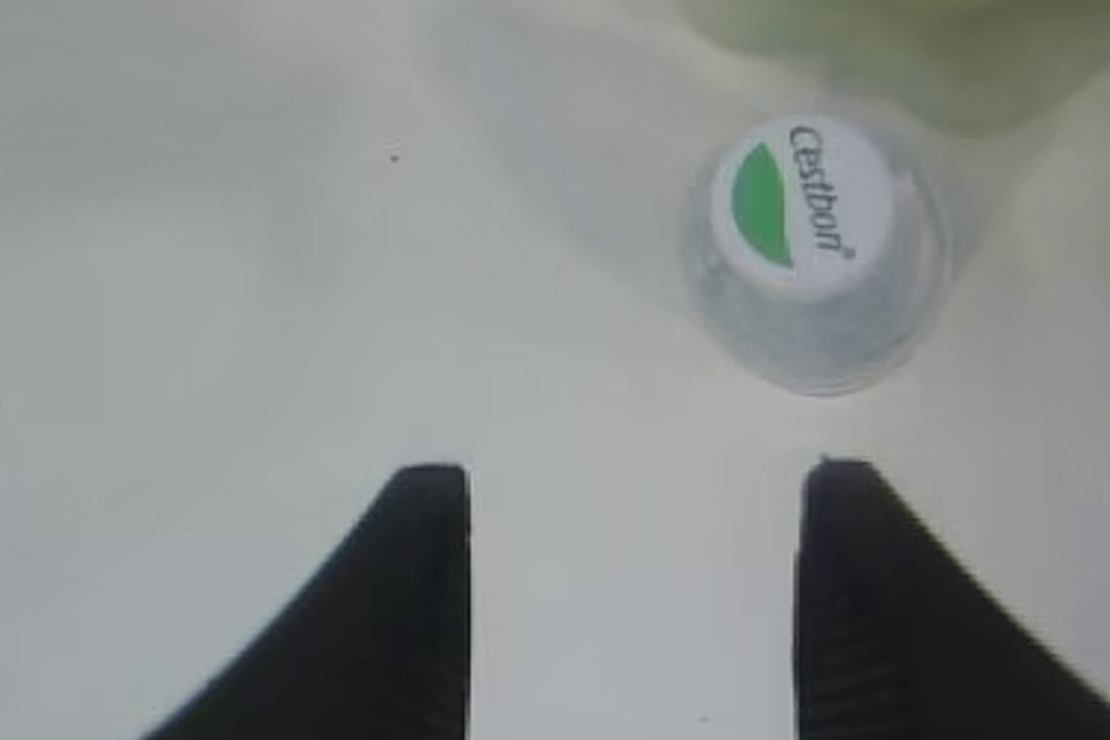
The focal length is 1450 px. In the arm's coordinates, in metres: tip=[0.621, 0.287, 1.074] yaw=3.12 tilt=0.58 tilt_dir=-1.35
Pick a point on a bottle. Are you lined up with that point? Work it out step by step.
Bottle: at (815, 235)
Spot straight below the gripper: (772, 504)
Offset right in the picture ≈ 0.014 m
Offset up in the picture ≈ 0.047 m
Picture right, in the arm's axes = (cos(yaw), sin(yaw)) = (cos(3.12), sin(3.12)) = (-1.000, 0.022)
Picture up, in the arm's axes = (-sin(yaw), cos(yaw)) = (-0.022, -1.000)
Move = offset right × picture right + offset up × picture up = 0.014 × (-1.000, 0.022) + 0.047 × (-0.022, -1.000) = (-0.015, -0.047) m
New position = tip + move = (0.621, 0.287) + (-0.015, -0.047) = (0.606, 0.240) m
Distance to move = √((-0.015)² + (-0.047)²) = 0.049 m
Lined up (within 0.02 m)? 0.049 ≥ 0.02, so no
